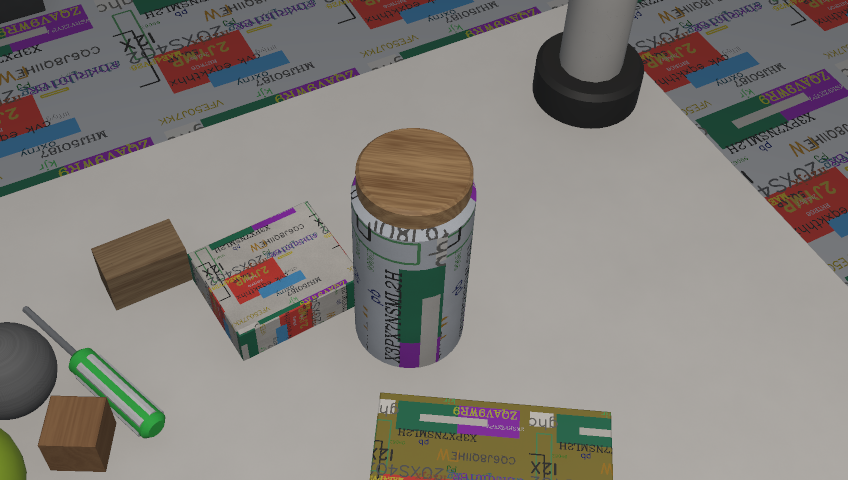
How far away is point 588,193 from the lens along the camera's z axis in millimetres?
776

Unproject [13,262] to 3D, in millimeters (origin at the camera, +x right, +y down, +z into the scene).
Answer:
(-272, 15, 723)

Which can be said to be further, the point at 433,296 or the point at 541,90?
the point at 541,90

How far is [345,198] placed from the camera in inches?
30.17

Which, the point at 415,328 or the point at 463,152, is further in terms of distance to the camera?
the point at 415,328

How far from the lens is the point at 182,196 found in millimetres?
763

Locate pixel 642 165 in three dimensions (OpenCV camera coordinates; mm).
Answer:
(159, -54, 794)

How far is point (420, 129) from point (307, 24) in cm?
151.3

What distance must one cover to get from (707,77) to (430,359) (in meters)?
1.472

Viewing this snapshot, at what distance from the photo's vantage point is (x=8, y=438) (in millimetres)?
591

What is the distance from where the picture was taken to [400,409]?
1.909 ft

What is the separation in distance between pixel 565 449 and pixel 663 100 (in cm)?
36.1

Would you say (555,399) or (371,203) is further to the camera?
(555,399)

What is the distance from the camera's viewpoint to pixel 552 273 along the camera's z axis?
73.1 cm

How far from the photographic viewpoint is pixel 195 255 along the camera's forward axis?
2.280ft

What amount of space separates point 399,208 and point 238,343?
0.167 m

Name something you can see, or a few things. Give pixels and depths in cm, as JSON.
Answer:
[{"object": "screwdriver", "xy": [109, 385], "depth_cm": 64.6}, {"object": "box", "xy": [274, 279], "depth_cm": 68.5}]

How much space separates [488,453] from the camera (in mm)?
567
